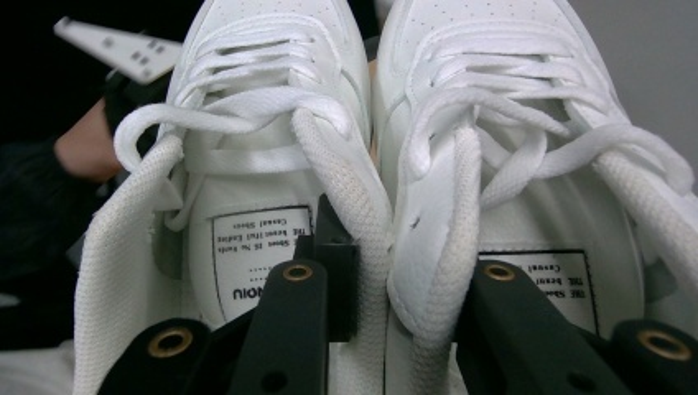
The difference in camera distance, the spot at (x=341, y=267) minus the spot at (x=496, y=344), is twenty millimetres.
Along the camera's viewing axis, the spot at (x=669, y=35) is three hundred sixteen millimetres out.
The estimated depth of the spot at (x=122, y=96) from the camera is three hundred seven millimetres.
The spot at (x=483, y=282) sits seventy millimetres from the camera.
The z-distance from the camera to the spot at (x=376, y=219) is eighty-six millimetres.
